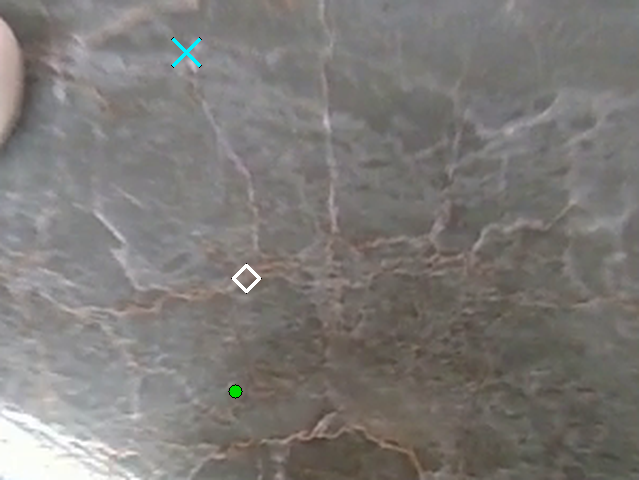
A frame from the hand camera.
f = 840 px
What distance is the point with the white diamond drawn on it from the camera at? 108 mm.
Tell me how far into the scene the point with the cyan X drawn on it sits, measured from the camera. 107 mm.
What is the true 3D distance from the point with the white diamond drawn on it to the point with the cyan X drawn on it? 30 mm.
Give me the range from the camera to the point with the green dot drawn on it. 109 mm.
